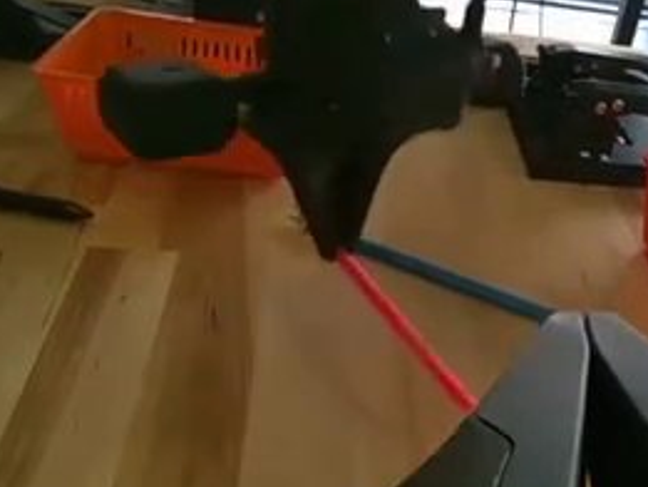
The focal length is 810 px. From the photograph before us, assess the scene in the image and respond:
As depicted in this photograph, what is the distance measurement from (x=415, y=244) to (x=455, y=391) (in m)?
0.12

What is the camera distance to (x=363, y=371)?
14.56 inches

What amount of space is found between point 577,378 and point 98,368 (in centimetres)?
31.1

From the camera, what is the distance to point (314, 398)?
0.36 m

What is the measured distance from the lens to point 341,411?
0.35 meters

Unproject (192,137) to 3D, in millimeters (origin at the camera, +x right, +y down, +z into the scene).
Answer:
(-49, -41, 330)

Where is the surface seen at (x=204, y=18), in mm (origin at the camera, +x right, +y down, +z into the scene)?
(-83, -163, 610)

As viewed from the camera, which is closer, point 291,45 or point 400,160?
point 291,45

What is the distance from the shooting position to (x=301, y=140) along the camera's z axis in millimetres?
329

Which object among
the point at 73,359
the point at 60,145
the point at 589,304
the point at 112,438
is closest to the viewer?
the point at 112,438

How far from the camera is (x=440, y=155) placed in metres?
0.55

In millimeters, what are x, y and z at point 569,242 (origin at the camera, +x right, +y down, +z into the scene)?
(147, 0, 467)

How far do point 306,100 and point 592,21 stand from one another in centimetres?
316.8

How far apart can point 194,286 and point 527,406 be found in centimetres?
34.9

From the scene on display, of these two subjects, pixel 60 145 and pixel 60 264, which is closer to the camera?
pixel 60 264

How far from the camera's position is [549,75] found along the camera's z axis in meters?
0.56

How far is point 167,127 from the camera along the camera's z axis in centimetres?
32.7

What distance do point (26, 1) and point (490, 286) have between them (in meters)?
0.39

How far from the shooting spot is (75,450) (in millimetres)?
330

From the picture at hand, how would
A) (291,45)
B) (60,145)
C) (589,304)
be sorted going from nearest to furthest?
1. (291,45)
2. (589,304)
3. (60,145)

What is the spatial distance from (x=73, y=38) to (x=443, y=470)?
1.617 ft

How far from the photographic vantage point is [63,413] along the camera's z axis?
1.131 feet

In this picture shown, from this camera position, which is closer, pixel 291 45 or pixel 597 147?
pixel 291 45
